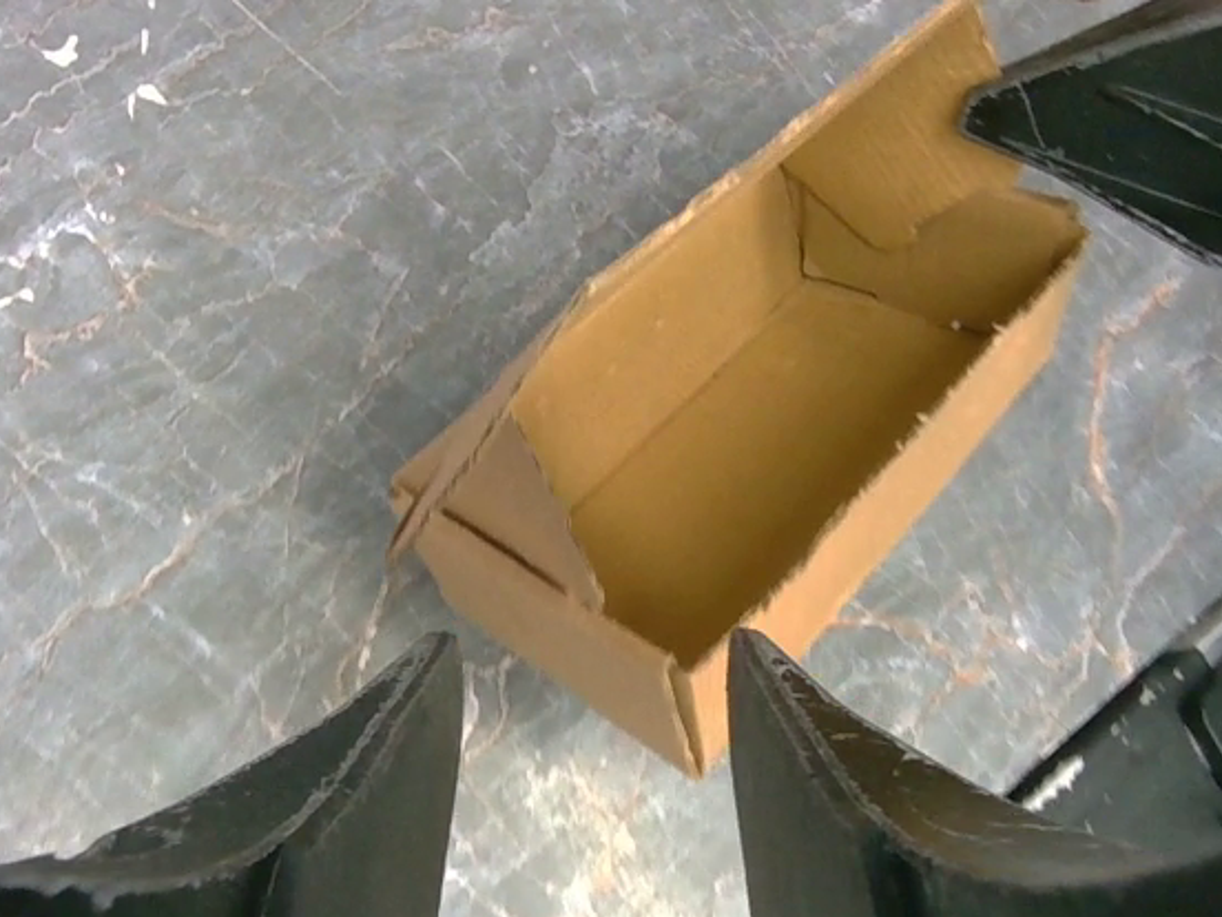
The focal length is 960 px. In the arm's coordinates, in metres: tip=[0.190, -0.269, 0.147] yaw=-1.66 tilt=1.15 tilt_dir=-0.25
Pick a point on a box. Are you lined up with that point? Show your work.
Box: at (696, 464)
Spot straight below the gripper: (442, 709)
Offset right in the image ≈ 0.076 m
Offset up in the image ≈ 0.076 m
Image right, in the arm's axes = (cos(yaw), sin(yaw)) = (cos(-1.66), sin(-1.66)) = (-0.089, -0.996)
Image up, in the arm's axes = (-sin(yaw), cos(yaw)) = (0.996, -0.089)
Move = offset right × image right + offset up × image up = 0.076 × (-0.089, -0.996) + 0.076 × (0.996, -0.089) = (0.069, -0.082) m
Goal = tip + move = (0.190, -0.269) + (0.069, -0.082) = (0.259, -0.351) m
Length of the move = √(0.069² + (-0.082)²) = 0.107 m
Lined up (within 0.02 m)? 0.107 ≥ 0.02, so no
